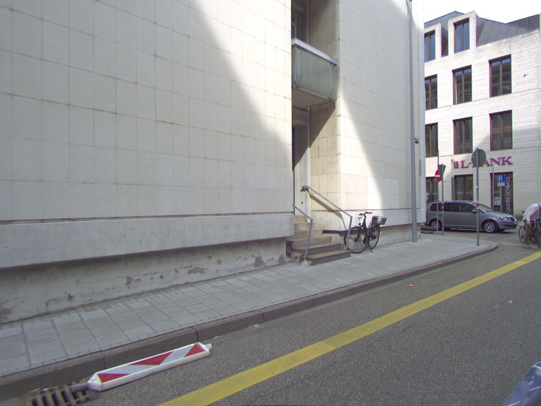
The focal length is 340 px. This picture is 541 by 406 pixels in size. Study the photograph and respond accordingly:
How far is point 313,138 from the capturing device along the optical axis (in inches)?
383

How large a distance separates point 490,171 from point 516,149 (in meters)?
1.95

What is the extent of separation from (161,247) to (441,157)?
2554 cm

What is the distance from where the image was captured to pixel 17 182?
13.7 feet

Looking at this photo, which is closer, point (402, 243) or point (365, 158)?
point (365, 158)

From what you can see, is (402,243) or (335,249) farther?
(402,243)

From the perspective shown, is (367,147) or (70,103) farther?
(367,147)

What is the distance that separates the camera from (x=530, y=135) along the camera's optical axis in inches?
857

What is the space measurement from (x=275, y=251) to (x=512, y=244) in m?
9.63

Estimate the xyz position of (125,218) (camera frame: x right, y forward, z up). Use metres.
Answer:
(-2.17, 5.06, -0.22)

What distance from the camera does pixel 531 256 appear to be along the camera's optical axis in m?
8.97

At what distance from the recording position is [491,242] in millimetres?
11695

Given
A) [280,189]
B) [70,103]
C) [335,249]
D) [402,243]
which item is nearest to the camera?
[70,103]

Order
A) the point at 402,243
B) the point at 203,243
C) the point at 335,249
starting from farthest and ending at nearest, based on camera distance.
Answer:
the point at 402,243 → the point at 335,249 → the point at 203,243

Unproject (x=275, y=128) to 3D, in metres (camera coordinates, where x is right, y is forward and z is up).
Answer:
(0.12, 7.31, 1.56)

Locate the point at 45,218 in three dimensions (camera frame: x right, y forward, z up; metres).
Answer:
(-2.92, 4.39, -0.20)

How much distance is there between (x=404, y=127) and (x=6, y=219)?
1140 cm

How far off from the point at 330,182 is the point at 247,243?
3543mm

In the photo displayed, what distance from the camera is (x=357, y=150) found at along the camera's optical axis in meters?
9.60

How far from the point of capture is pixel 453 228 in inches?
751

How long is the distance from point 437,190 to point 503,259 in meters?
21.8

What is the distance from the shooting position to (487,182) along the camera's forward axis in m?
23.5

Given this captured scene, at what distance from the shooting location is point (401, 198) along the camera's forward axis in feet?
38.1
